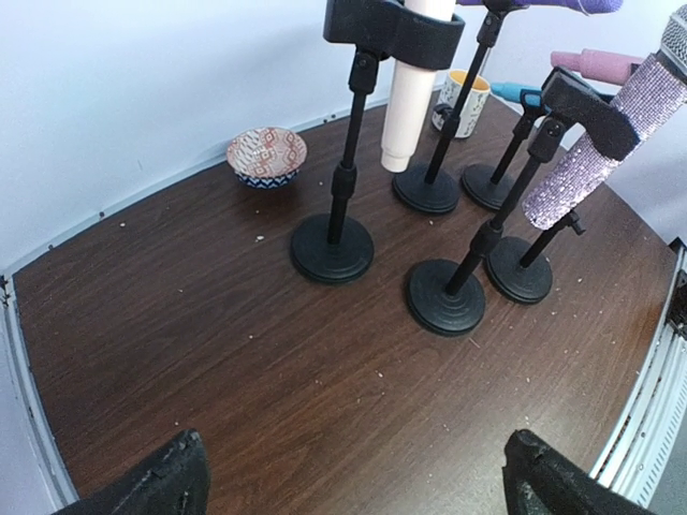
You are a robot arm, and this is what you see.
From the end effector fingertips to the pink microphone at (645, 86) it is 27.2 centimetres.
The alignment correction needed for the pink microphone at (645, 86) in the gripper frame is 19.3 centimetres right and 12.9 centimetres up.
